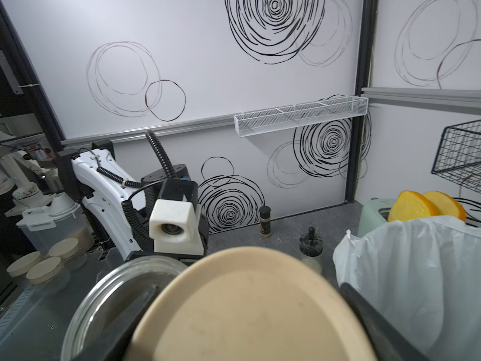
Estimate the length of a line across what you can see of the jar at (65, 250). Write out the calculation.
Physical span ~ 10.5 cm
Edge pixels: (60, 241), (75, 269)
Apparent span = sqrt((75 - 60)**2 + (269 - 241)**2) = 32 px
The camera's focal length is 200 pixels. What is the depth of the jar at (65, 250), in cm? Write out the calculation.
Depth = focal length * physical span / apparent span = 200 * 10.5 / 32 = 65.6 cm
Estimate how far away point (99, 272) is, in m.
0.676
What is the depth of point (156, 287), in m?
0.077
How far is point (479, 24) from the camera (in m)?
0.427
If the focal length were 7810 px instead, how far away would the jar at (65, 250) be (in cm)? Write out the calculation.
Depth = focal length * physical span / apparent span = 7810 * 10.5 / 32 = 2562.7 cm
